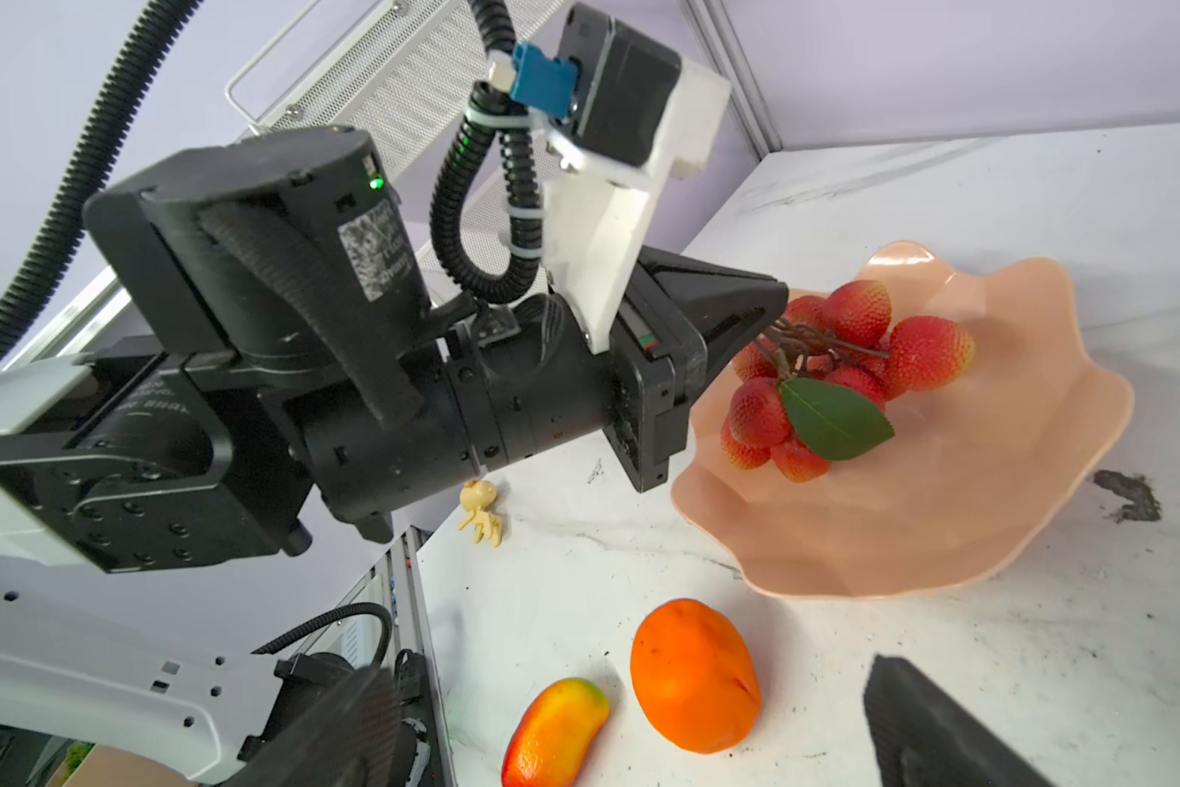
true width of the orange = 0.067 metres.
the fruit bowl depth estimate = 0.295 metres.
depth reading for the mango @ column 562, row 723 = 0.333 metres.
